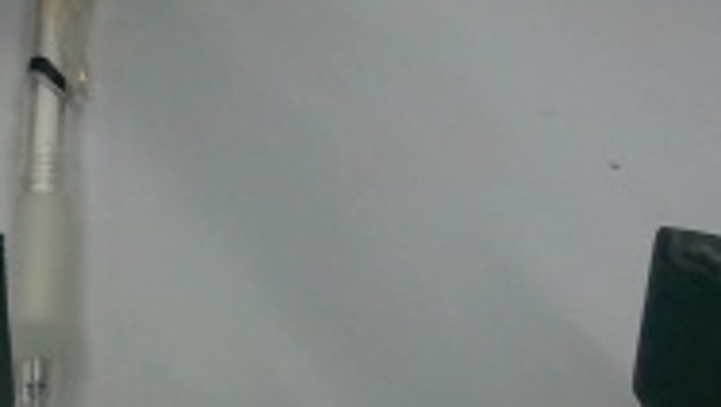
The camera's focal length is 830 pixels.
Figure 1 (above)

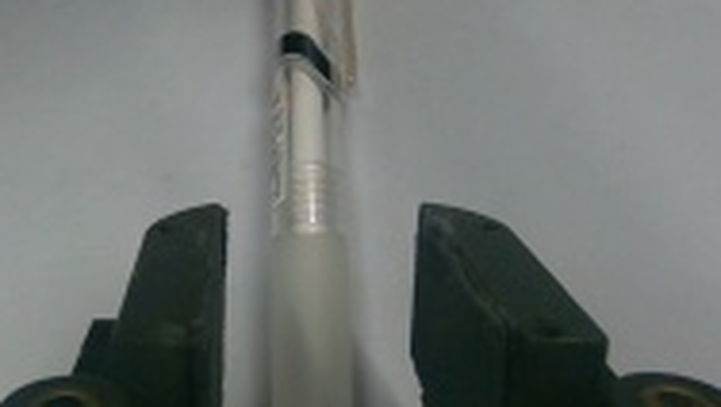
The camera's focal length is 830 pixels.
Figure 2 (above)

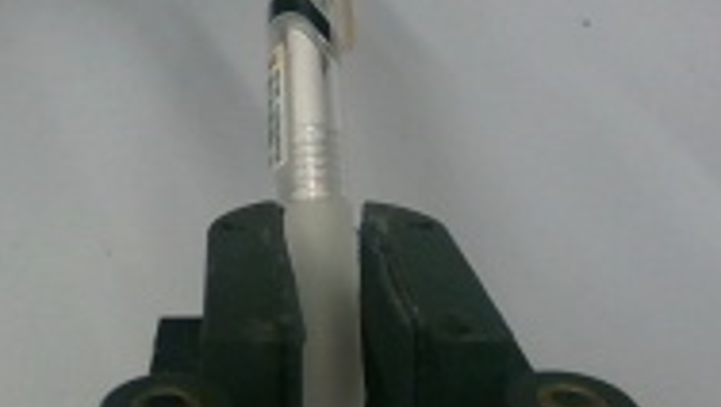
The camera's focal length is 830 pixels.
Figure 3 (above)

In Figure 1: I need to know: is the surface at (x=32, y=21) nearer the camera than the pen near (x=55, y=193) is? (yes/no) no
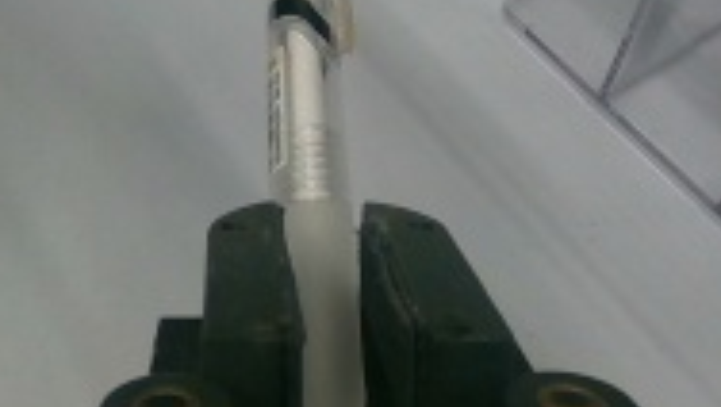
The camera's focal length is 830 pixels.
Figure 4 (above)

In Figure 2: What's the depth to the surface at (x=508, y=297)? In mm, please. 81
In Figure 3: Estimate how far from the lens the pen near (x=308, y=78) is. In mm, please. 116
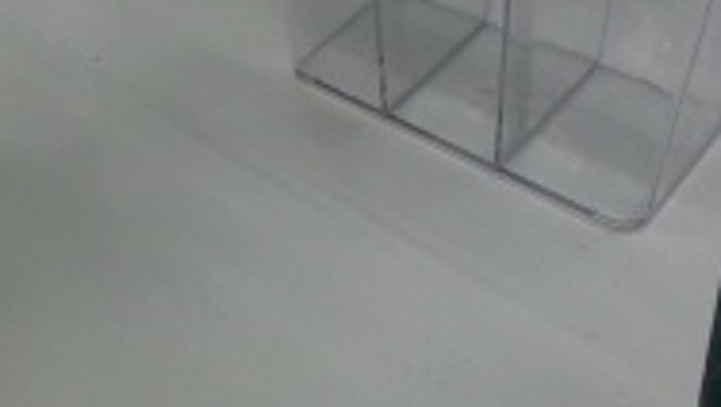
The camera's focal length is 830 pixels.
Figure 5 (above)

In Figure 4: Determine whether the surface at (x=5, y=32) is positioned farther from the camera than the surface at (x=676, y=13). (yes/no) yes
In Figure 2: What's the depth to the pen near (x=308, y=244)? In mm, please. 125
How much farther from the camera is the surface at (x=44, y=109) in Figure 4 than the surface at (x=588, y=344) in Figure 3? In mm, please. 64
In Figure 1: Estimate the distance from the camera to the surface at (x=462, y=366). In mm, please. 162
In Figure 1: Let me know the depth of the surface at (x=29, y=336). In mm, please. 155
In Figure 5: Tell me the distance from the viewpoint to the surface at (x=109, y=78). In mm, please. 300
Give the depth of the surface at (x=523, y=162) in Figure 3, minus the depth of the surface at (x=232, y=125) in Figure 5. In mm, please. -83
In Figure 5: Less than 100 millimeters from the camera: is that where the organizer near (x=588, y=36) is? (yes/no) no
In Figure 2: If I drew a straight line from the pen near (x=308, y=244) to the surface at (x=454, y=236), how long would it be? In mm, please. 37
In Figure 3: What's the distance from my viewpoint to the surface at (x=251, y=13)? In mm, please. 223
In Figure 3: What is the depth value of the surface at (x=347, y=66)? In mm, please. 212
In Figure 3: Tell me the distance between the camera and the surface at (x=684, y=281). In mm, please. 180
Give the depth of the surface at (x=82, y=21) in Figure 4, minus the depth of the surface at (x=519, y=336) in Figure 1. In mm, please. 84
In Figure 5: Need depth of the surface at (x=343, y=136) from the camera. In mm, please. 272
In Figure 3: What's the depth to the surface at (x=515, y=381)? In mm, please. 76
